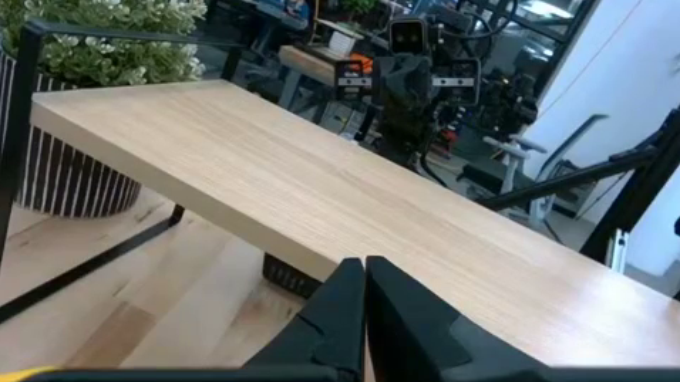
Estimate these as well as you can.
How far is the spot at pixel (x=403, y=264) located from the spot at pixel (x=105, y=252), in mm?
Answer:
Roughly 270 mm
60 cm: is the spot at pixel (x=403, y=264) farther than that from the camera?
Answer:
No
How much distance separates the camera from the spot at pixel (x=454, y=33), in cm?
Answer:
Roughly 60.7 cm
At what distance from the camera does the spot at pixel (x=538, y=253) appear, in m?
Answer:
Roughly 0.345 m
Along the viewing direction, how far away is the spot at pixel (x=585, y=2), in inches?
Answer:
Roughly 138.2 in
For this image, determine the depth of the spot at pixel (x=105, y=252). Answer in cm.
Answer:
Roughly 37.8 cm
